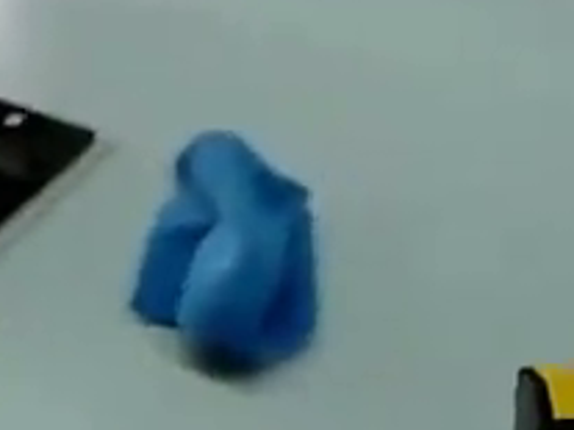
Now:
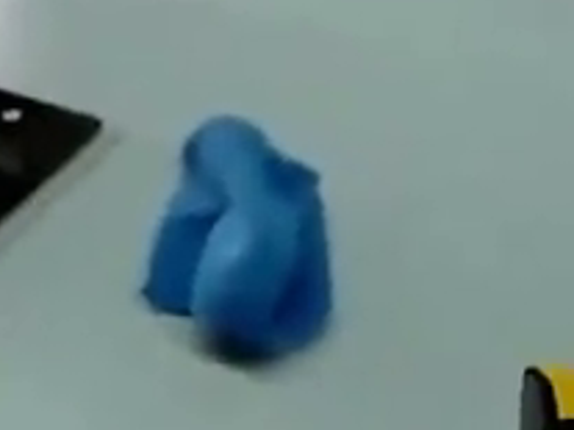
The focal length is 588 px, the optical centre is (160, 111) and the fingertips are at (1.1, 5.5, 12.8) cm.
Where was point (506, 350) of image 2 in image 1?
[497, 363]
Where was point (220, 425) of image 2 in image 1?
out of view
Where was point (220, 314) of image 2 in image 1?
[208, 326]
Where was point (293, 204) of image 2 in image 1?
[282, 219]
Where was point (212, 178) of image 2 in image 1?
[202, 192]
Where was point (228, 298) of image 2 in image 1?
[217, 309]
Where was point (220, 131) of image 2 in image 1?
[212, 146]
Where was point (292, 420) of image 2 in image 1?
out of view
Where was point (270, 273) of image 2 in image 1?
[259, 286]
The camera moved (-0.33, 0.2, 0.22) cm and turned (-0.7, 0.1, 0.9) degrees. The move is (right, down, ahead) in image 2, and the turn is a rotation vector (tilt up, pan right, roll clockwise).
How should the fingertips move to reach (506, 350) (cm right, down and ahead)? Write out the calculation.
Same point in image 1: (497, 363)
Lens distortion: too large to triangulate
Depth by eye ~ 19.7 cm
Right of the camera ~ 14.2 cm
Down from the camera ~ 9.9 cm
Offset = (right, down, depth) - fingertips = (14.2, 9.9, 19.7) - (1.1, 5.5, 12.8) = (13.1, 4.4, 6.9) cm
Is that point where the fingertips would close? no
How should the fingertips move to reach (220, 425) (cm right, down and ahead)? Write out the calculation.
Same point in image 1: out of view, so can't triangulate
Depth by eye ~ 18.8 cm
Right of the camera ~ 2.1 cm
Down from the camera ~ 11.3 cm
Offset = (right, down, depth) - fingertips = (2.1, 11.3, 18.8) - (1.1, 5.5, 12.8) = (1.0, 5.8, 6.0) cm
Is that point where the fingertips would close? no
